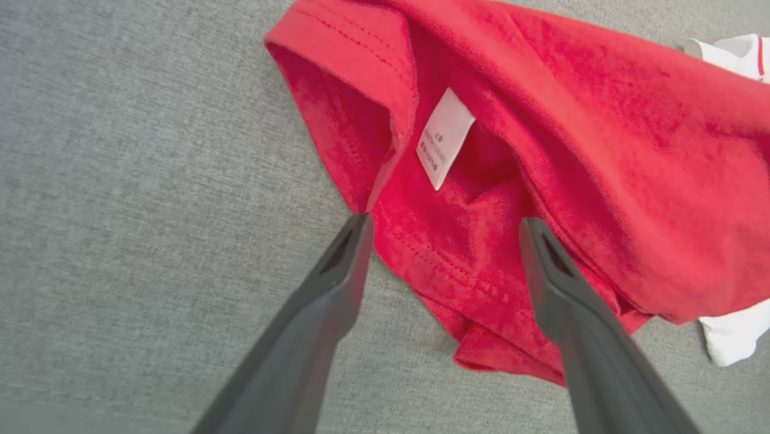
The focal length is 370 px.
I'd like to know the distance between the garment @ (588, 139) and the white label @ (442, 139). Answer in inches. roughly 1.9 inches
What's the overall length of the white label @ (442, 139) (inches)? around 1.1 inches
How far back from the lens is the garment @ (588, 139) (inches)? I'd say 4.6 inches.
